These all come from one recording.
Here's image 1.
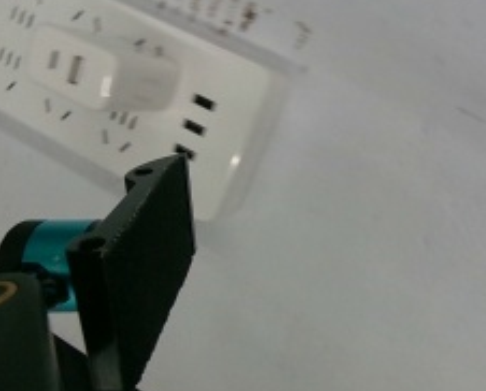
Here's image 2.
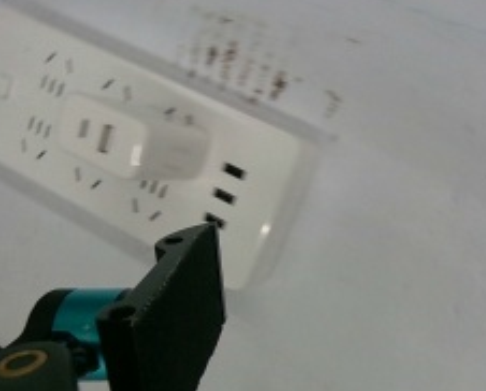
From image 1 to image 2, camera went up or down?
up
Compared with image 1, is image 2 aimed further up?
yes
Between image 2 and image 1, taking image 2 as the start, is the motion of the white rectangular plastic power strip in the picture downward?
no
